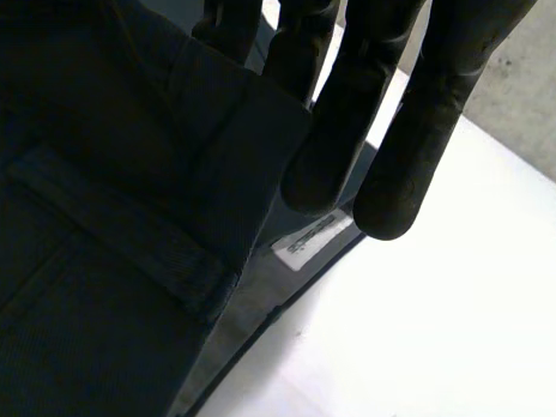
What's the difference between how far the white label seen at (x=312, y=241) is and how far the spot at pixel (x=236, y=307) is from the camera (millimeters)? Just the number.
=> 59
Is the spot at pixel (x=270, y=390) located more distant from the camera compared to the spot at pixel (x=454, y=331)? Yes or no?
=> no
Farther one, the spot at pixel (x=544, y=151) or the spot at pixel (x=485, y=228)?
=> spot at pixel (x=544, y=151)
